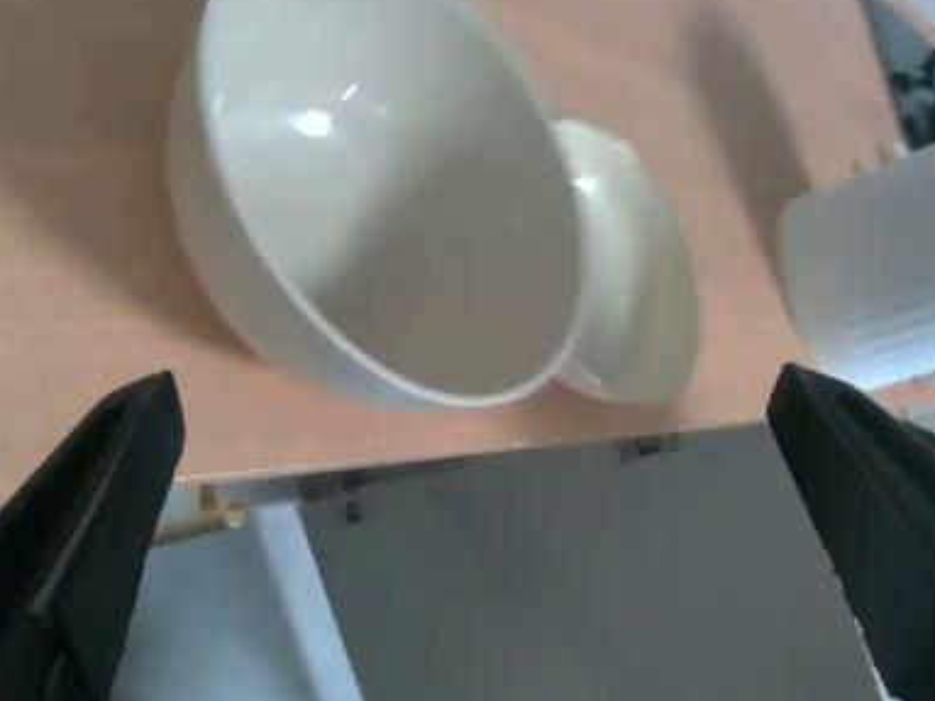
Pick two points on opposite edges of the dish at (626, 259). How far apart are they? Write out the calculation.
True size ≈ 12.9 cm
Endpoints: (624, 144), (629, 405)
Apparent size = sqrt((629 - 624)^2 + (405 - 144)^2) = 261 px
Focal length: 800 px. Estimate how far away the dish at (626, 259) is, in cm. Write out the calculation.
Depth = focal length * true size / apparent size = 800 * 12.9 / 261 = 39.5 cm
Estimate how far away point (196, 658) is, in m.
0.986
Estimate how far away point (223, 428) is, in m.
0.224
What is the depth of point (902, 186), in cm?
51.2
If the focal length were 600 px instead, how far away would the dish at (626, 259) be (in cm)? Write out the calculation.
Depth = focal length * true size / apparent size = 600 * 12.9 / 261 = 29.7 cm
